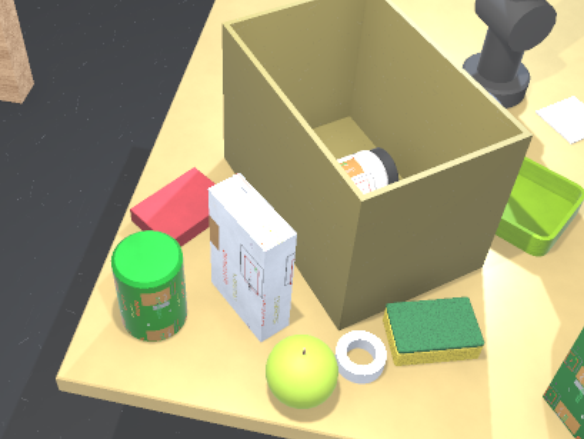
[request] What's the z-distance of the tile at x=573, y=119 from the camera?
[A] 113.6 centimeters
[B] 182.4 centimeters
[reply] A
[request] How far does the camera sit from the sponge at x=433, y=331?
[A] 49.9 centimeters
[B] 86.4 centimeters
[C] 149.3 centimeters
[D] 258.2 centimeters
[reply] B
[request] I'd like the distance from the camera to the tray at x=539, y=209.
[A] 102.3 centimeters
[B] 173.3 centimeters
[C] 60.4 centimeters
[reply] A
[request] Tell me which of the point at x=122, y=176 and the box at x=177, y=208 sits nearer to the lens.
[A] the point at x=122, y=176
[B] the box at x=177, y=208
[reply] B
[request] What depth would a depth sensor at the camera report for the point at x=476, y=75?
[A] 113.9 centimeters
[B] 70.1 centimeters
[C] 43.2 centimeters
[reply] A
